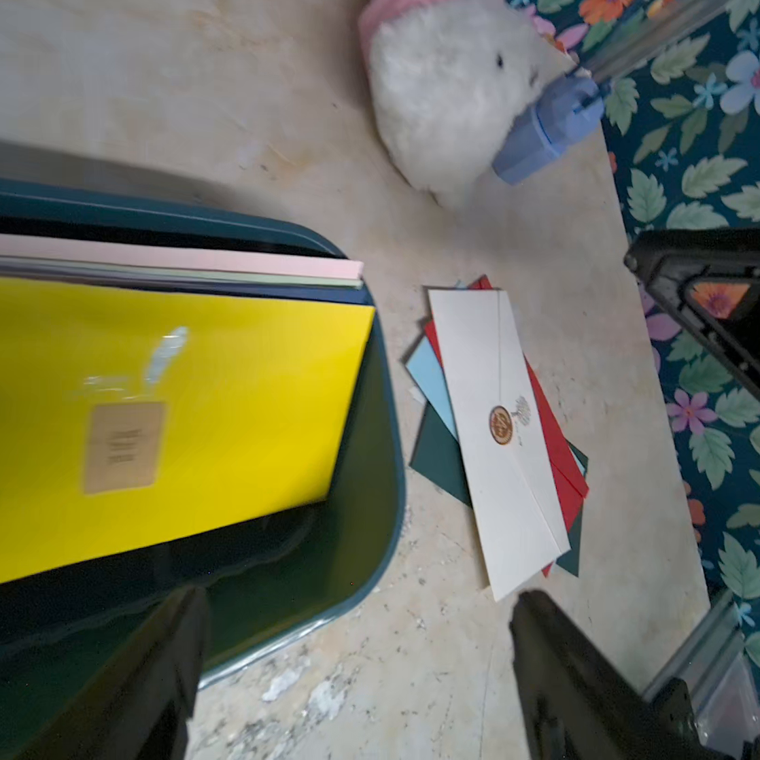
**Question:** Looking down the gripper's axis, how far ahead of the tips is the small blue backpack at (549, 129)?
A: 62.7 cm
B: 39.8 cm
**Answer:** B

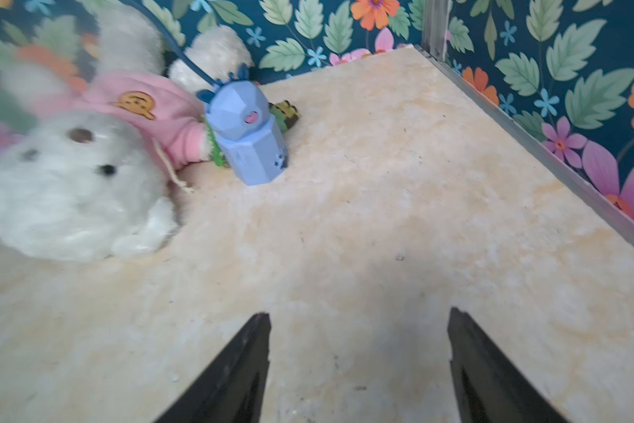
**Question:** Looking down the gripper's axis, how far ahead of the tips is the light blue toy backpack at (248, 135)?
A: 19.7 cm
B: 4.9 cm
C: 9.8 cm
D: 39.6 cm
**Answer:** A

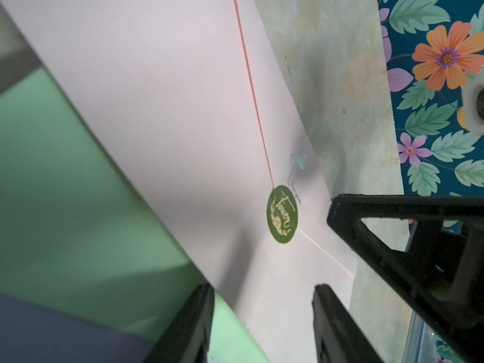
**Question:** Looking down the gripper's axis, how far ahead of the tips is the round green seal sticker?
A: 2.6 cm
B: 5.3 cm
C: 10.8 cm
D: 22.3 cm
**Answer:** B

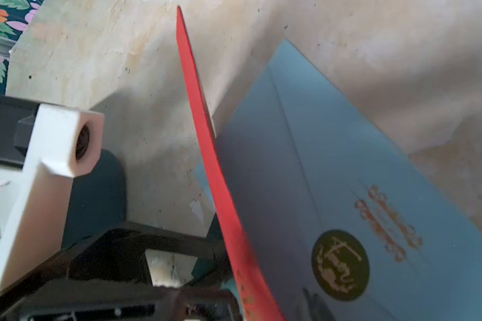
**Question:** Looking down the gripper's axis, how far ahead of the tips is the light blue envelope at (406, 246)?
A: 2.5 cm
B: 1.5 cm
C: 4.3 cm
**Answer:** C

